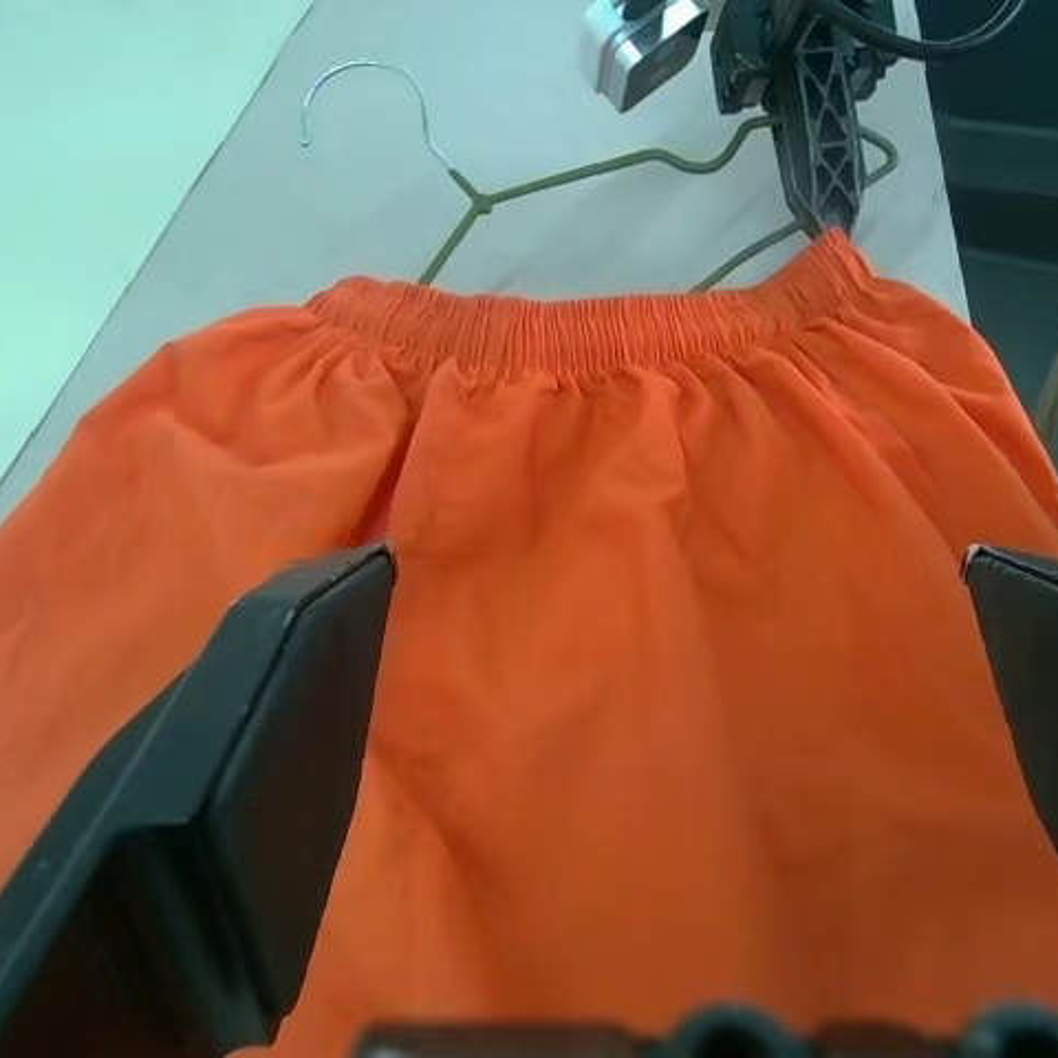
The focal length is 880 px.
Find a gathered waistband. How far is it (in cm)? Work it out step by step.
Location: (488, 331)
Opposite edges: (361, 336), (865, 287)
Span in the image = √((865 - 361)² + (336 - 287)²) = 506 px
Real span ≈ 19.7 cm
Distance = focal length × real span / span in the image = 880 × 19.7 / 506 = 34.3 cm
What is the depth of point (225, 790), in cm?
6.2
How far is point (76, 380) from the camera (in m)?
0.41
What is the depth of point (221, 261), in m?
0.45
